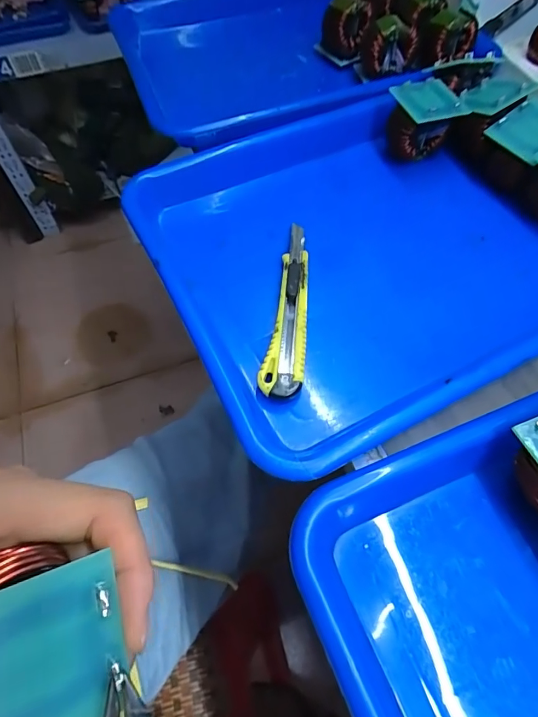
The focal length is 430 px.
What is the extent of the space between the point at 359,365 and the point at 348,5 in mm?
341

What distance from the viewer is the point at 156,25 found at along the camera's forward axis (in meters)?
0.487

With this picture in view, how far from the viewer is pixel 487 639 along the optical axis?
0.190 metres

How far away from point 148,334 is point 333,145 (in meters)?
0.893

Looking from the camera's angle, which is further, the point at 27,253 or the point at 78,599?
the point at 27,253

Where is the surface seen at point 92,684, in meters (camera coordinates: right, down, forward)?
(-0.048, 0.089, 0.118)

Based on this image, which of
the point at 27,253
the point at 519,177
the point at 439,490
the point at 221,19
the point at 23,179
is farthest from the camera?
the point at 27,253

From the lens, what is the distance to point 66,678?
0.115 meters

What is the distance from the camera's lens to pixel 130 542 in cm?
13.0

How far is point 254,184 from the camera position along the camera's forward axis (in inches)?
13.89

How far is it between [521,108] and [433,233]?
0.105m

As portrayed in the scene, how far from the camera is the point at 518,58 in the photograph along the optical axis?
409 mm

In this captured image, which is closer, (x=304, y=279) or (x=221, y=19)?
(x=304, y=279)

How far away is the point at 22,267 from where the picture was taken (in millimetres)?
1404

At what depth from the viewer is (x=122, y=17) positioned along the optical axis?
1.545ft

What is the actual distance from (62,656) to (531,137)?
1.318 feet

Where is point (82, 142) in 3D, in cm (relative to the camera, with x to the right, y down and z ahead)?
(-54.9, -63.6, 127.8)

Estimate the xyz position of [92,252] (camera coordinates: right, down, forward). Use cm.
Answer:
(-57.1, -34.2, 140.2)

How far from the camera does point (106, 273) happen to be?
143.8cm

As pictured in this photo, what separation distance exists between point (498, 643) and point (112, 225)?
145.3 cm

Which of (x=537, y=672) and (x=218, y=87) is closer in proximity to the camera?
(x=537, y=672)

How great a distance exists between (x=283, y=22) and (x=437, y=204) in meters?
0.363

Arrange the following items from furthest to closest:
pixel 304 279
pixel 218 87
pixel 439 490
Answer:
pixel 218 87 > pixel 304 279 > pixel 439 490
